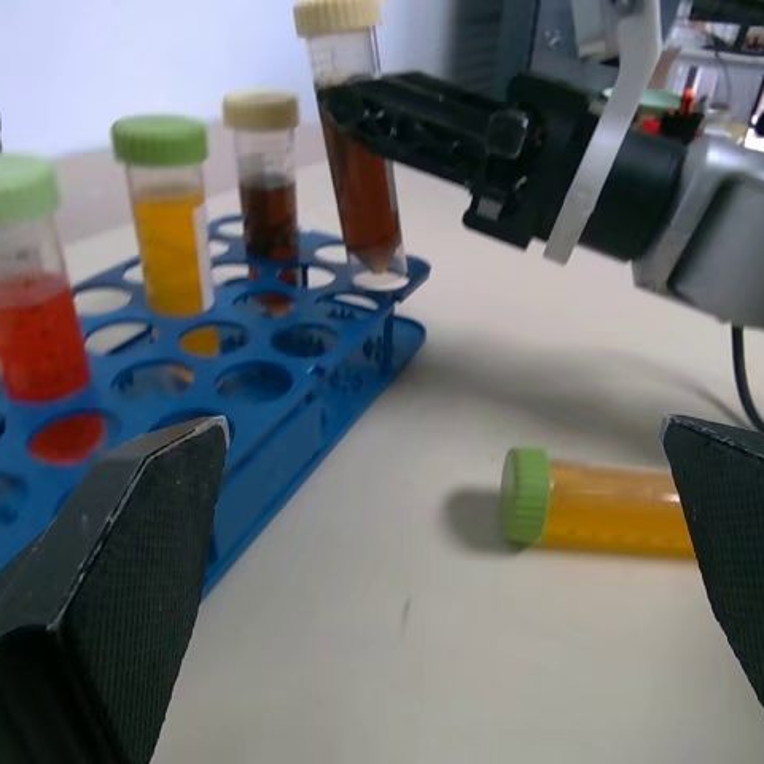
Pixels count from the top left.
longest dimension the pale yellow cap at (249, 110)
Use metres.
~0.033 m
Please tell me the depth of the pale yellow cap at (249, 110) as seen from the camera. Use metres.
~0.274 m
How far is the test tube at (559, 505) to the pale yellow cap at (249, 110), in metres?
~0.210 m
